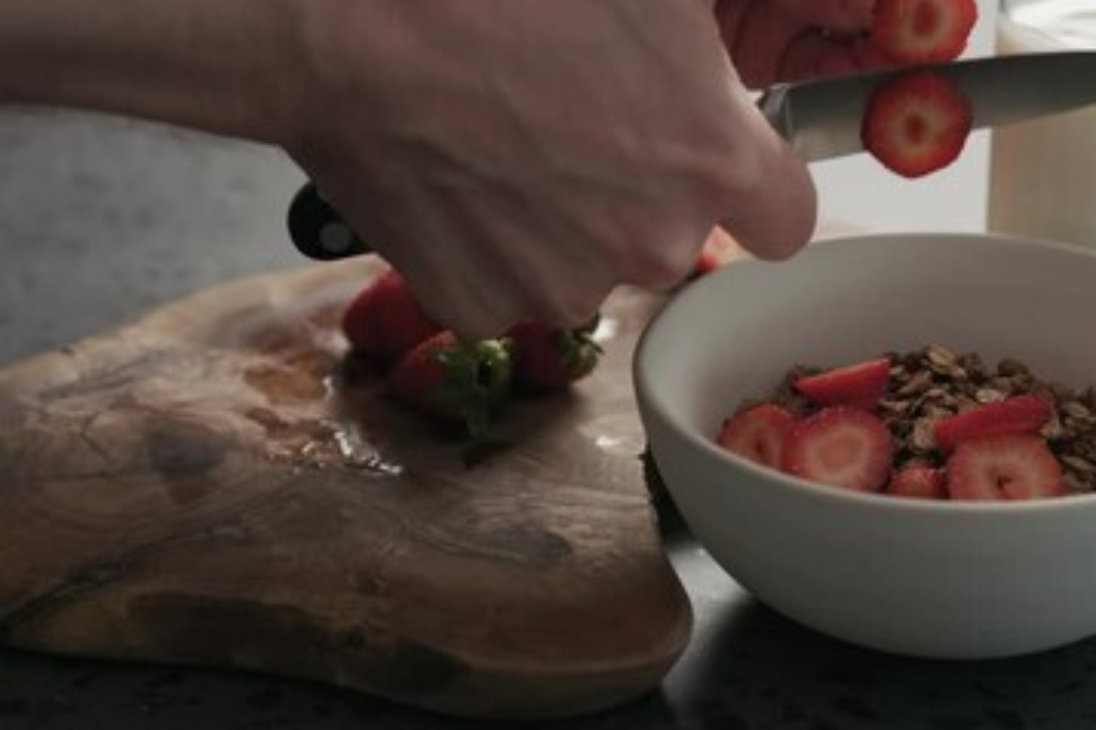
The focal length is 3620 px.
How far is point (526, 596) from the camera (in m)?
0.855
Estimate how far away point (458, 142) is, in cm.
80.9
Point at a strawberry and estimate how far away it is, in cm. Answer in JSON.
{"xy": [452, 381], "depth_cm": 92.9}
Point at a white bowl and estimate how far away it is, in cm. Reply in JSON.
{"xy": [956, 541], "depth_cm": 80.4}
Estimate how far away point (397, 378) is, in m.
0.951
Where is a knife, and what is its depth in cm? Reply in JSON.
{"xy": [848, 96], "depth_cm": 90.5}
